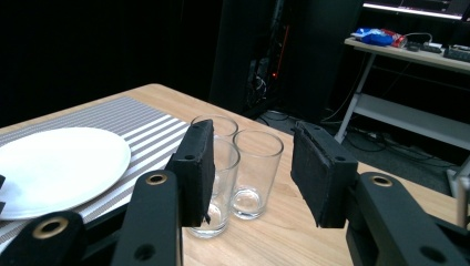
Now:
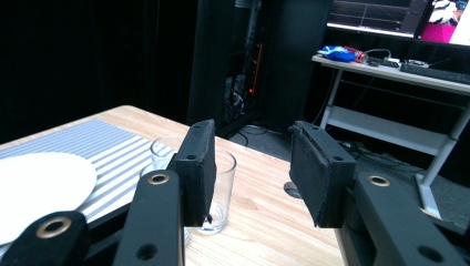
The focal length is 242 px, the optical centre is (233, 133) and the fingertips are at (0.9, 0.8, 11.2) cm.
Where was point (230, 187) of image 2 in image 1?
[271, 173]
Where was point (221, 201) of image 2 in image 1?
[258, 186]
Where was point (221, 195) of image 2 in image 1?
[258, 180]
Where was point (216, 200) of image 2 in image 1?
[254, 185]
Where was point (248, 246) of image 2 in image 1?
[290, 235]
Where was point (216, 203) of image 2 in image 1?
[255, 188]
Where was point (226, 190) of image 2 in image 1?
[266, 175]
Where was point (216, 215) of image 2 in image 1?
[255, 201]
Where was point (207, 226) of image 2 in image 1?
[245, 212]
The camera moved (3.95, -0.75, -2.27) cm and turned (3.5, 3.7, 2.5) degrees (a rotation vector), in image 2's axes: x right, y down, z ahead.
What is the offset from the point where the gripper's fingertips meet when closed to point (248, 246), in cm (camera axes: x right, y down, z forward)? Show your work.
Match in image 1: (290, 235)
Lens distortion: small
Corrected for the turn = (290, 235) rotated by (-3.5, -3.7, -2.5) degrees = (280, 249)
Disparity in x = 280 - 248 = 32 px
Pixels from centre = 280 - 233 = 47 px
Depth = (focal length · move right - pixels from centre · move ahead) / disparity = (242 · 3.95 - 47 · (-2.27)) / 32 = (955.9 - (-106.69)) / 32 = 1062.59 / 32 = 33.2 cm
Right of the camera ≈ 2.1 cm
Down from the camera ≈ 15.6 cm
Offset = (right, down, depth) - fingertips = (2.1, 15.6, 33.2) - (0.9, 0.8, 11.2) = (1.2, 14.8, 22.0) cm
Between the fingers? no
